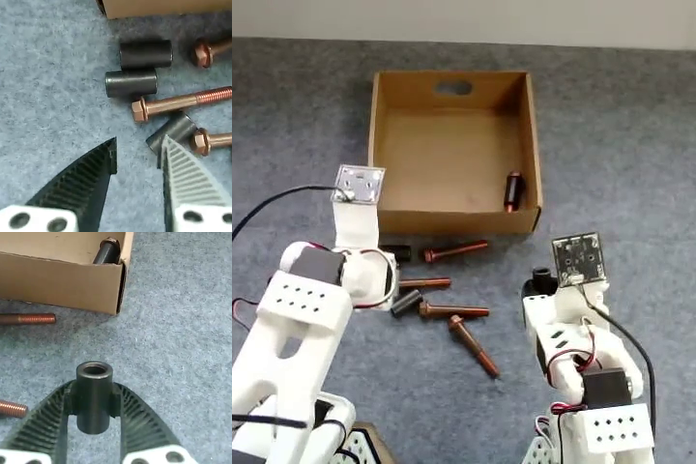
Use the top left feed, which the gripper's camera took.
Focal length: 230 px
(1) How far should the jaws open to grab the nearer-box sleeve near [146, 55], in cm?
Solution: 1.7cm
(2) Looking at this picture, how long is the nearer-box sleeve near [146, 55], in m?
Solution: 0.032m
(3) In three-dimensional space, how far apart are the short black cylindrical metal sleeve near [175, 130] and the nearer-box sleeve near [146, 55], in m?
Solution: 0.052m
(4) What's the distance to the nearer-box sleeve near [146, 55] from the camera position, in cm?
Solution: 14.3cm
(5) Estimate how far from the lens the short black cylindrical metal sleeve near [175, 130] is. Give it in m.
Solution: 0.151m
